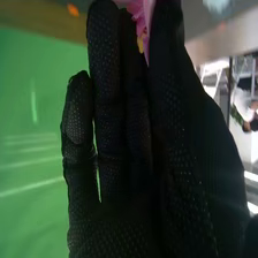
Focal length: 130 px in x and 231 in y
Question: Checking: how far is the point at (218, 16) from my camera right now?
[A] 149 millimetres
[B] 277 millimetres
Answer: [B]

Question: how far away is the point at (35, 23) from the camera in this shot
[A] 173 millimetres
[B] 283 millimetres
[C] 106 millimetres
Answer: [B]

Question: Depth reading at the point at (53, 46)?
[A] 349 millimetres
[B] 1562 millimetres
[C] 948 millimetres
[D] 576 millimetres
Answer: [A]

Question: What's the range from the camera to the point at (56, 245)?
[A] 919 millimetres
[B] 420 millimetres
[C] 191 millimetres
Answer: [B]

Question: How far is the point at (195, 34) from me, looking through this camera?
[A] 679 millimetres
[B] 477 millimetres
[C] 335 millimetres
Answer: [C]

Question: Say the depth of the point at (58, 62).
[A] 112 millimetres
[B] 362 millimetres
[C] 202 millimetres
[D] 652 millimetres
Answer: [B]

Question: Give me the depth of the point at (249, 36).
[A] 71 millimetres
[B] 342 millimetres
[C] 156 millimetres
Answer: [B]

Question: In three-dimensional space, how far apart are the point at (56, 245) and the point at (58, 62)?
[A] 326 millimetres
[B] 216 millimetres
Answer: [A]

